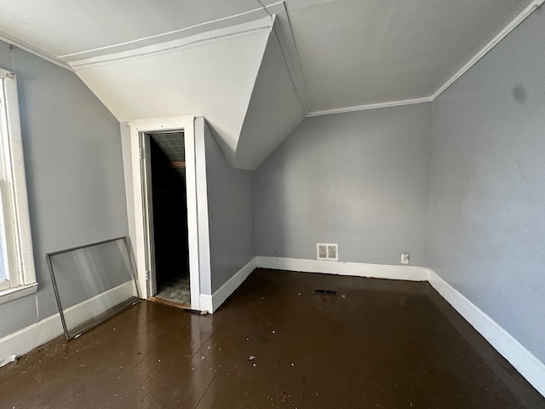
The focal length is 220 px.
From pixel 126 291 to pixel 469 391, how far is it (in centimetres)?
284

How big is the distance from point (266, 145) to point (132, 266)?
1995 millimetres

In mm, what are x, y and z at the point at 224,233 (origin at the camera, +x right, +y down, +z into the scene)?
(-512, 313, 2305)

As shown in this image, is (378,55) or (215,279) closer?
(378,55)

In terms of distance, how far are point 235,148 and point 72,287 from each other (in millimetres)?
1837

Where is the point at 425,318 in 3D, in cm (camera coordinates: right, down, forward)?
(136, 101, 193)

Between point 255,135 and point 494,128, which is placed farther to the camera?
point 255,135

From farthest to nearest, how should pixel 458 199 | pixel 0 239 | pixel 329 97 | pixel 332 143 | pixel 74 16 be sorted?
pixel 332 143 → pixel 329 97 → pixel 458 199 → pixel 0 239 → pixel 74 16

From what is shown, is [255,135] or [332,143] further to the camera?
[332,143]

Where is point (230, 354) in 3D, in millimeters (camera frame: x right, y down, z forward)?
(-296, 1057, 1522)

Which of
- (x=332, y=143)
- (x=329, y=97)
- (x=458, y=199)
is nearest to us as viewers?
(x=458, y=199)

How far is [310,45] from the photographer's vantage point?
1526mm

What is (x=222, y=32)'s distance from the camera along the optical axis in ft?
4.41

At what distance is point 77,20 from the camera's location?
125 centimetres

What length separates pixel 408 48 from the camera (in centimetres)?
159

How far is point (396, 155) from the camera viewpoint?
2617 mm

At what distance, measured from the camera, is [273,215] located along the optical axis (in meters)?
3.08

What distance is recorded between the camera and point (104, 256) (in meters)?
2.07

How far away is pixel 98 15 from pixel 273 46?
1.01 metres

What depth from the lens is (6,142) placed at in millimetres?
1442

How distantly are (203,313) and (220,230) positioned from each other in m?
0.79

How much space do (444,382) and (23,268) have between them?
9.36ft

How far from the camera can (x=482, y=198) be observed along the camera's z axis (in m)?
1.71
